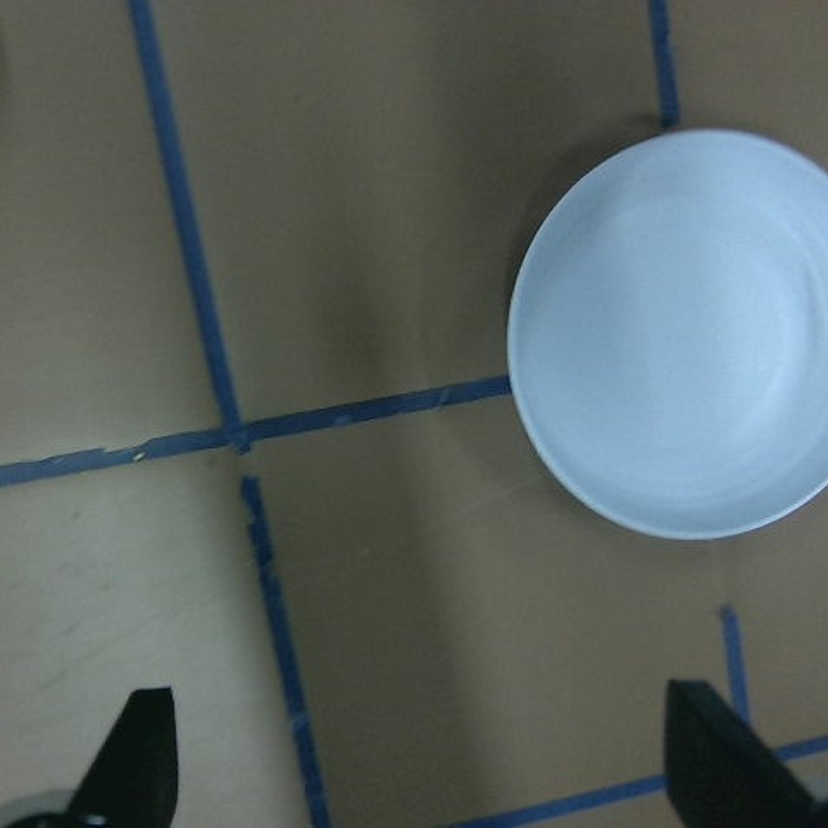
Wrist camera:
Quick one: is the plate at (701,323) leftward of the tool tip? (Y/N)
N
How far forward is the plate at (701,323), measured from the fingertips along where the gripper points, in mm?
274 millimetres
